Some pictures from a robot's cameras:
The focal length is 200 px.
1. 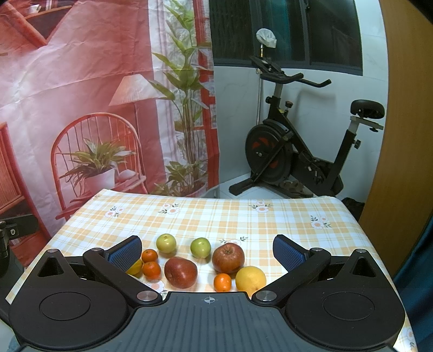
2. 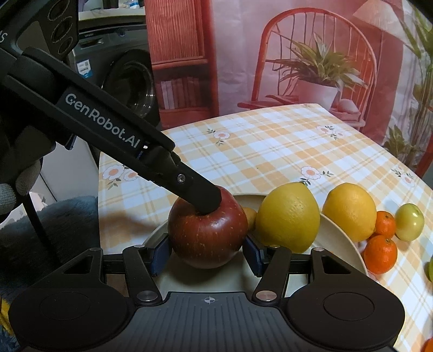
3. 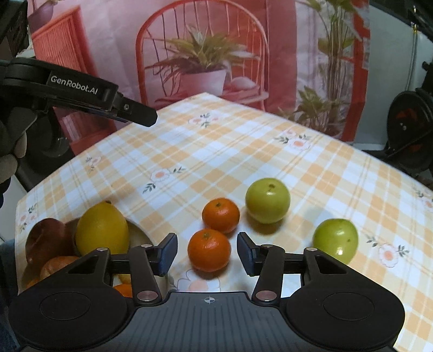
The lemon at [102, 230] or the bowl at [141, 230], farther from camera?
the bowl
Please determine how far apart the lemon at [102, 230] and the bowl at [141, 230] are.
3.9 cm
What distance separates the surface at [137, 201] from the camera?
25.7 cm
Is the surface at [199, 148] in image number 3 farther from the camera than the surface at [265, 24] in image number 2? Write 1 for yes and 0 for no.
0
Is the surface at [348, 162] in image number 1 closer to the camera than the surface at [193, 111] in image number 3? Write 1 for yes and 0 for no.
0
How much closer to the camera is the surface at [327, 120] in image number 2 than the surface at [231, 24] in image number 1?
96.6 cm
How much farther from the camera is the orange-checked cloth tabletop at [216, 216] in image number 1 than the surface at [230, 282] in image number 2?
41.6 cm
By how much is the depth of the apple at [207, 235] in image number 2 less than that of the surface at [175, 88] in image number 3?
45.2 cm
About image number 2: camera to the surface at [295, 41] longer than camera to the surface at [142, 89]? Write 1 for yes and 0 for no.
0
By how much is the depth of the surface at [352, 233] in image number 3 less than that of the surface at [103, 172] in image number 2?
15.9 cm
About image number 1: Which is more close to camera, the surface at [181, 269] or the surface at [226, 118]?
the surface at [181, 269]
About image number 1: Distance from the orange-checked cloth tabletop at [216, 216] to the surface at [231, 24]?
179.1 cm
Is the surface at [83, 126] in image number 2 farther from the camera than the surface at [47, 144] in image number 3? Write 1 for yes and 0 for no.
0
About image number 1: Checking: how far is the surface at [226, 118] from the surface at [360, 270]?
162.1 cm
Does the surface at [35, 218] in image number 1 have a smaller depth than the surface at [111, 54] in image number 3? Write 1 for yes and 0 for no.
0
